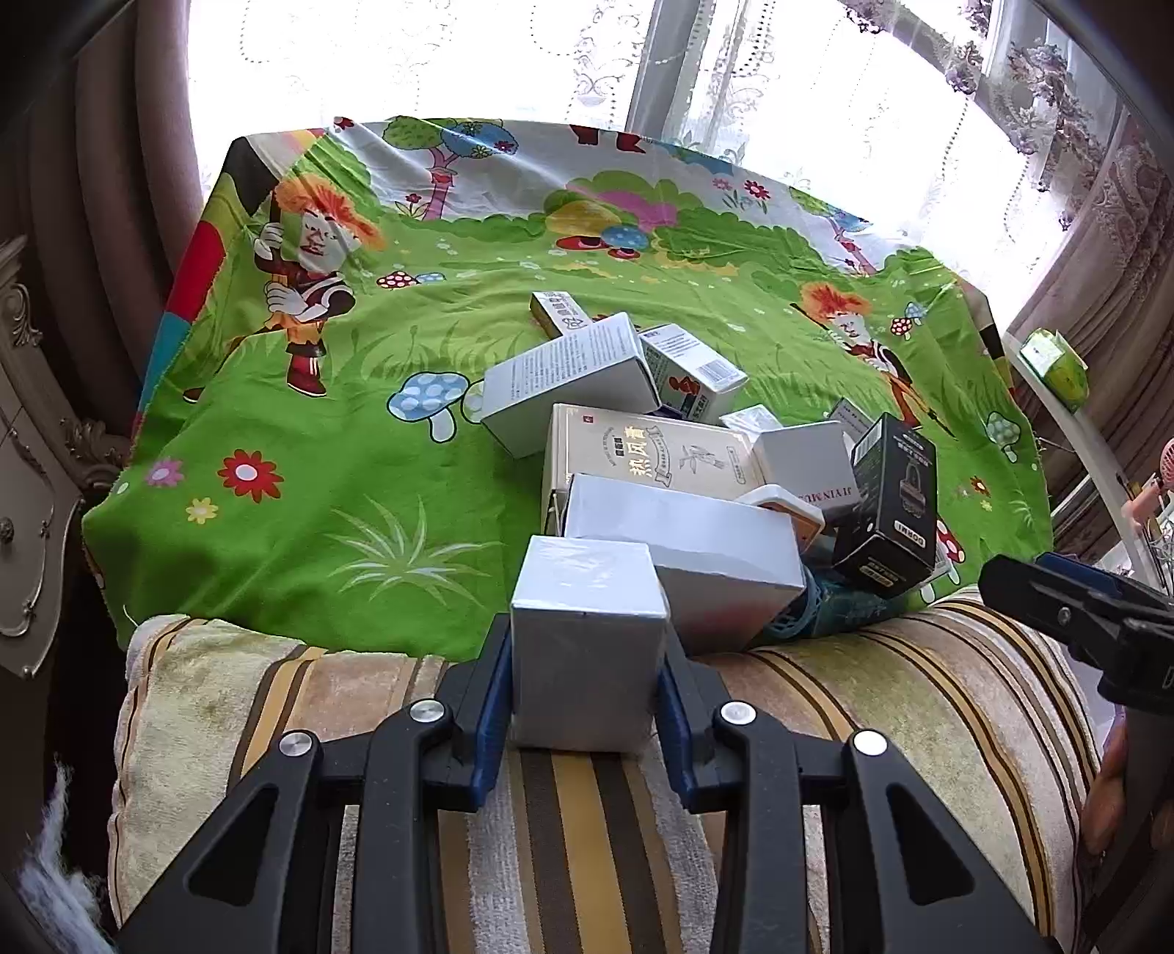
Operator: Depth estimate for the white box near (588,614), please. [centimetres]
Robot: 9.1 centimetres
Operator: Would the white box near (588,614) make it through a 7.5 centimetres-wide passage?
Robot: yep
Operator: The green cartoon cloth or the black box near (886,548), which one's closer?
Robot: the black box
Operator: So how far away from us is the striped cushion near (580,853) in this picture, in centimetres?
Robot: 8.0 centimetres
